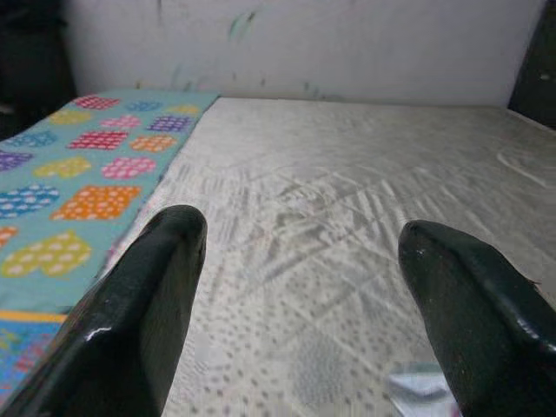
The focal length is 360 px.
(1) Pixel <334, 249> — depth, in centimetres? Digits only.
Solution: 58.8
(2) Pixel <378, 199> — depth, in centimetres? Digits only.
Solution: 74.6
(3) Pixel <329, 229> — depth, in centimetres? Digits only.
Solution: 63.7
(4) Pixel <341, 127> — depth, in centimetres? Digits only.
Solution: 115.1
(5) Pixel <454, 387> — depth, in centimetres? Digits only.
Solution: 7.6
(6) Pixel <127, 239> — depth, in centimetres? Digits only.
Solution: 59.2
